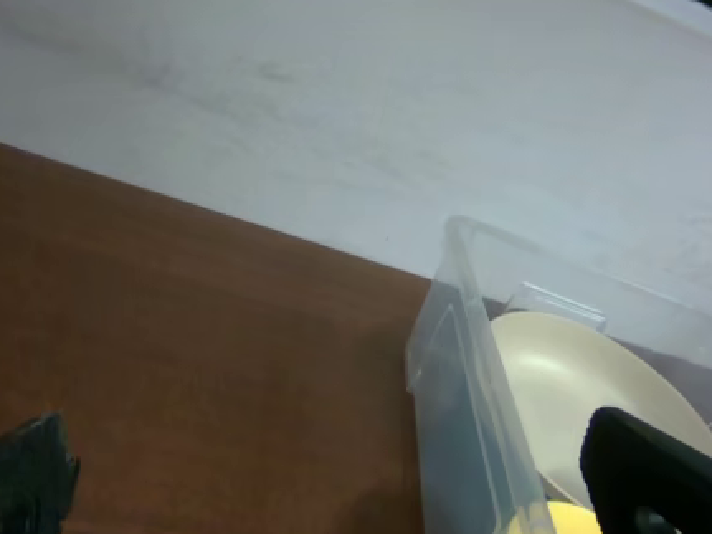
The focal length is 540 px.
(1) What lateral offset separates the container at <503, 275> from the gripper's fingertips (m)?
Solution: 0.156 m right
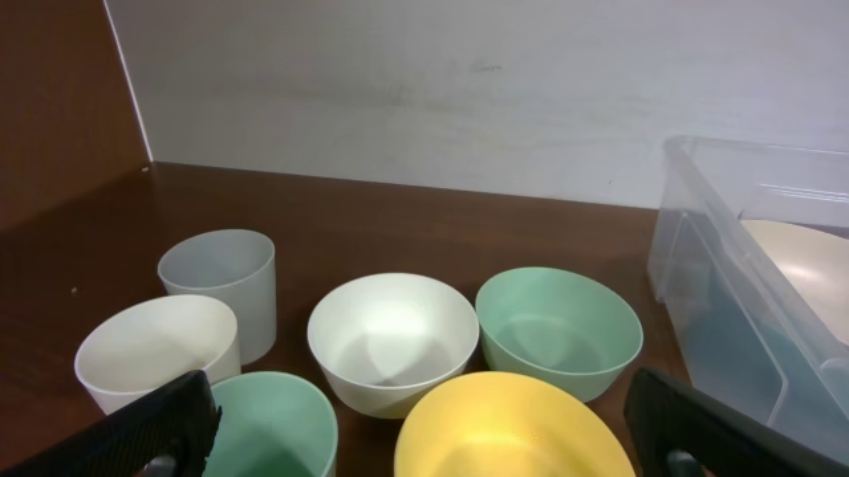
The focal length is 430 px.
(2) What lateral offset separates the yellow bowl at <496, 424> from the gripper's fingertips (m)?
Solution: 0.044 m right
